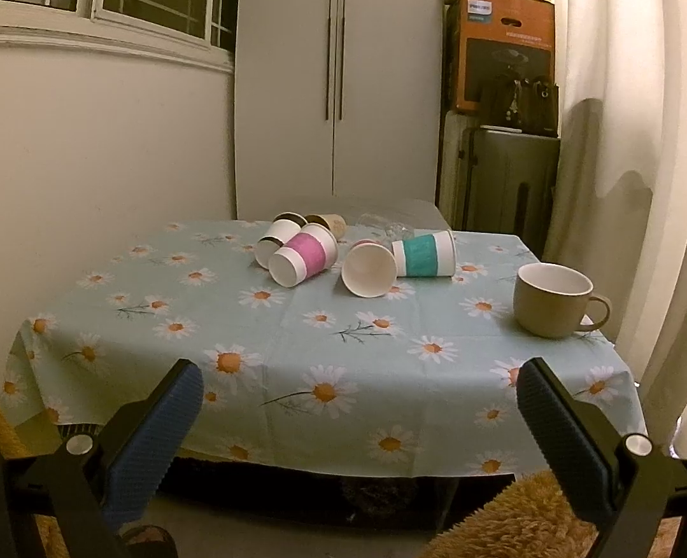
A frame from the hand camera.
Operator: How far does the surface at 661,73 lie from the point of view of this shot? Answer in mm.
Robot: approx. 701 mm
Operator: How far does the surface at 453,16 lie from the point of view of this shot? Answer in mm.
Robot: approx. 1398 mm
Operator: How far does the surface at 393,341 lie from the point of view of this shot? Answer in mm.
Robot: approx. 439 mm
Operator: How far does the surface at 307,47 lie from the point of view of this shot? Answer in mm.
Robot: approx. 1623 mm
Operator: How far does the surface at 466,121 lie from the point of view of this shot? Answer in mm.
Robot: approx. 1466 mm
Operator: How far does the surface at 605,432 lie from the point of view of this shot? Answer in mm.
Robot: approx. 69 mm
